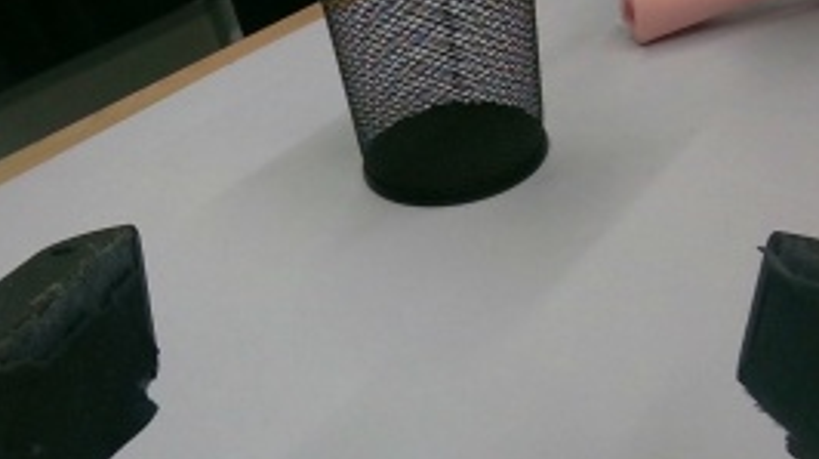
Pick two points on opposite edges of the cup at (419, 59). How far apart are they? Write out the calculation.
True size ≈ 7.9 cm
Edges: (341, 65), (538, 51)
Apparent size = √((538 - 341)² + (65 - 51)²) = 197 px
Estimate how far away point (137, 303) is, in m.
0.09
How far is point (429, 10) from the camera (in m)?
0.24
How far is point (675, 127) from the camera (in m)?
0.29
